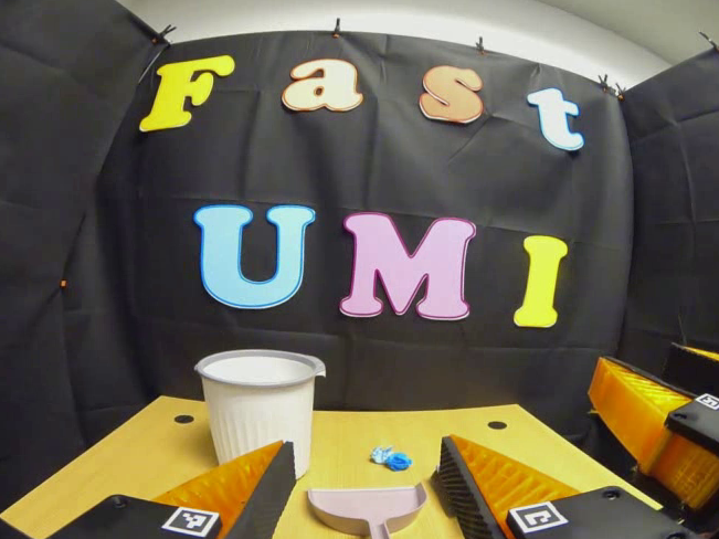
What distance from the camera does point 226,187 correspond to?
36.01 inches

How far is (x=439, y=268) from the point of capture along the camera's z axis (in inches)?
36.53

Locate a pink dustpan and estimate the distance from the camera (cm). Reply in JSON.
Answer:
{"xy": [369, 509], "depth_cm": 44.9}

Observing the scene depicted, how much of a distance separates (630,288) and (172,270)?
1.459 meters

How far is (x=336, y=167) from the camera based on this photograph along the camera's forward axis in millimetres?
933

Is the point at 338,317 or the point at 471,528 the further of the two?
the point at 338,317

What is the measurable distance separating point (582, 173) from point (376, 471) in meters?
1.127

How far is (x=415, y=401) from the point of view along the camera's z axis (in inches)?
36.03

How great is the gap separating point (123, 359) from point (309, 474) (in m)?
0.719

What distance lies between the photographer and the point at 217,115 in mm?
929

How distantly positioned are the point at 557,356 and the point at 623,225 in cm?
55.7

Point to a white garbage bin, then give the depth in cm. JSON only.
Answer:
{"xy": [258, 404], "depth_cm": 49.5}

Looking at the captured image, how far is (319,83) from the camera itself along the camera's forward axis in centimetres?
95.1

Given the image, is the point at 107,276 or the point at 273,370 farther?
the point at 107,276

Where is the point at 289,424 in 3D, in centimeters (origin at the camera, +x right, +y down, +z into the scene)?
(-11.6, 28.9, 52.3)

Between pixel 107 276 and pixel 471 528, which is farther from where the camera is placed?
pixel 107 276

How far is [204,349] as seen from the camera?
2.907 ft

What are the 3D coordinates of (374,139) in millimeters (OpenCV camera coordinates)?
(44, -422, 948)

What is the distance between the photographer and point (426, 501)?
1.567 feet
